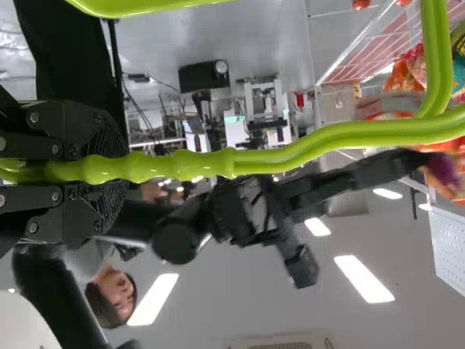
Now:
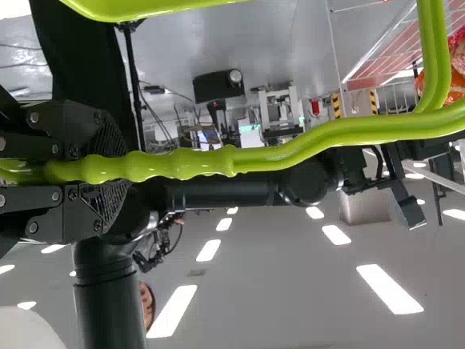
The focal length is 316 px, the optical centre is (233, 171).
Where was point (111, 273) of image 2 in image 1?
moved
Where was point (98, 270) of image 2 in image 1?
moved
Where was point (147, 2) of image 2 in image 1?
moved
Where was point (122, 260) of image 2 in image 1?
moved
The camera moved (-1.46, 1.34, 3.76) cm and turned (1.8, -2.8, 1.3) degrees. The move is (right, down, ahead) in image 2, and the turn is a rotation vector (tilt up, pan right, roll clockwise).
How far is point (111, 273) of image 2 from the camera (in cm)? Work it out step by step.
Match in image 1: it moved, so can't triangulate
Estimated depth ≈ 39.7 cm
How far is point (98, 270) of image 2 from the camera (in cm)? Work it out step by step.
Match in image 1: it moved, so can't triangulate
Estimated depth ≈ 39.1 cm
